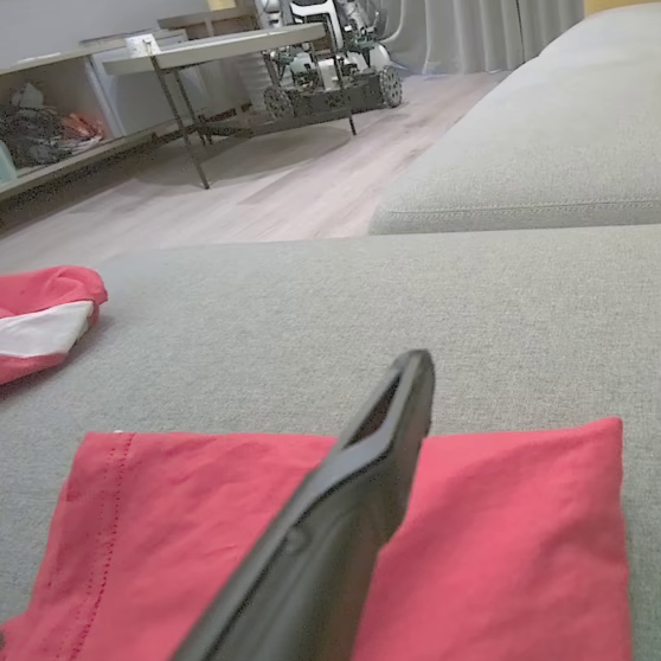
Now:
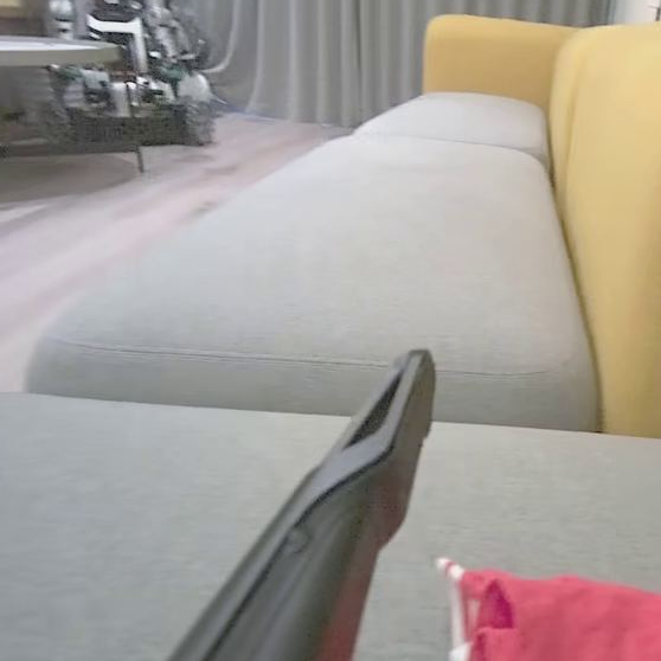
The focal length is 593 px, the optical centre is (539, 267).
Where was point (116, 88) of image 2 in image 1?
[321, 66]
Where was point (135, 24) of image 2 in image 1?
[329, 4]
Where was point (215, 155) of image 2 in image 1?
[407, 113]
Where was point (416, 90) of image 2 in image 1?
[576, 18]
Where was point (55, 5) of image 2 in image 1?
[264, 0]
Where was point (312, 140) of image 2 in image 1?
[485, 84]
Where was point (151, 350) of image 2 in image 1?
[459, 208]
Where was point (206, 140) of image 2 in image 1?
[398, 101]
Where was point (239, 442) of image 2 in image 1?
[575, 228]
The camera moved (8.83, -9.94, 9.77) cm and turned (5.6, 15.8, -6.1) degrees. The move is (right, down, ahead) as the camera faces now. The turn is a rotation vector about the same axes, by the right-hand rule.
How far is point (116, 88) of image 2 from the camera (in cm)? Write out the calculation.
In image 1: (321, 66)
Lens distortion: too large to triangulate
Depth: about 242.3 cm
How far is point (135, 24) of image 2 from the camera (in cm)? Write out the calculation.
In image 1: (329, 4)
Lens distortion: too large to triangulate
Depth: about 236.5 cm
